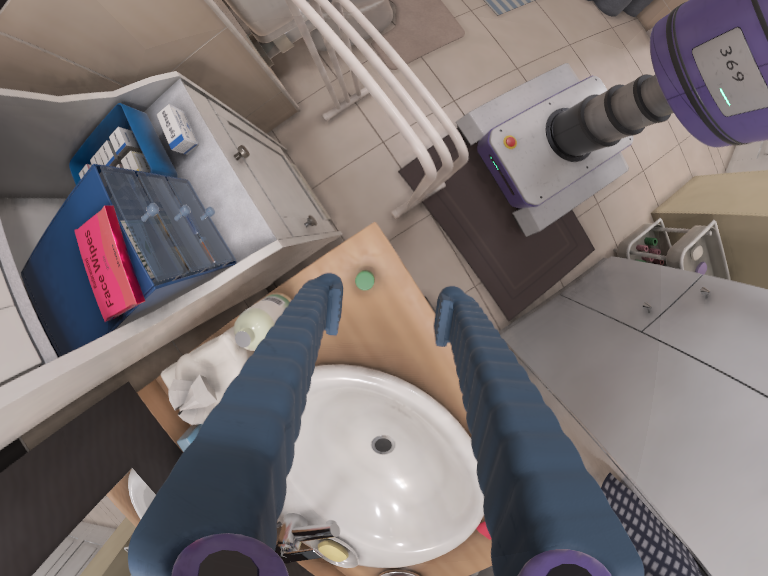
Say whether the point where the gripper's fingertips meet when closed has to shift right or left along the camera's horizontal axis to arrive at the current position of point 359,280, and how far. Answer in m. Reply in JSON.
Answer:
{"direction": "left", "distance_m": 0.040}

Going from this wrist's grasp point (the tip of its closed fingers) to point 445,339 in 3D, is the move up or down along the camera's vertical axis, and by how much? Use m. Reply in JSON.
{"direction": "down", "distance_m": 0.023}

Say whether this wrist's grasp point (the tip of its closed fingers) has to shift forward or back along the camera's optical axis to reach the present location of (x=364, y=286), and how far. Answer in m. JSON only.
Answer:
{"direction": "forward", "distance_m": 0.213}

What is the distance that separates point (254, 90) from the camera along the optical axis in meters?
0.909

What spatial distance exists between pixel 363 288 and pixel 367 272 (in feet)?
0.080

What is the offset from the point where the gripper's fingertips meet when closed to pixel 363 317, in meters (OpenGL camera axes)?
(-0.036, -0.028, -0.242)

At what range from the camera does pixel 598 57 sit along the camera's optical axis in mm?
1169

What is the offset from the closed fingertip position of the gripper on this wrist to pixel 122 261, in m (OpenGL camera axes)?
(-0.289, 0.046, -0.008)

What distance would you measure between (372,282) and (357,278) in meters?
0.023

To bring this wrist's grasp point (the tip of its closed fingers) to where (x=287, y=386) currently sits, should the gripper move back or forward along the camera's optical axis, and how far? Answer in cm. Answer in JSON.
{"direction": "back", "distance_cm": 19.1}

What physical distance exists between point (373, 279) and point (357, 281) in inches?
0.93

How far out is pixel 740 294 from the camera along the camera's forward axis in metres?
0.566

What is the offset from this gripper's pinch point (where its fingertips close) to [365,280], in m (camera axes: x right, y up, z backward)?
(-0.031, 0.028, -0.211)

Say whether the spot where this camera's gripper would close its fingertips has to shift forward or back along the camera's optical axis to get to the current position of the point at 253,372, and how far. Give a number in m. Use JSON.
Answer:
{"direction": "back", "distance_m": 0.187}

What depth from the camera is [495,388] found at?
0.406ft

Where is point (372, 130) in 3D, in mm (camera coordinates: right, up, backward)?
(-44, 604, -1261)

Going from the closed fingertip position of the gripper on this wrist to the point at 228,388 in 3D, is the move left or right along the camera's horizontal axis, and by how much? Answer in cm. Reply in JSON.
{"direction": "left", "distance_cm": 5.3}

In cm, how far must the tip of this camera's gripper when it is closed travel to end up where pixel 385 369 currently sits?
28.1

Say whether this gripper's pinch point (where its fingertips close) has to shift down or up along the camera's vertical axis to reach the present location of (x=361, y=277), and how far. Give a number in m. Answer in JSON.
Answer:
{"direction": "up", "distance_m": 0.033}

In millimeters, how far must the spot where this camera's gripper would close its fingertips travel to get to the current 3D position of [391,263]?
233
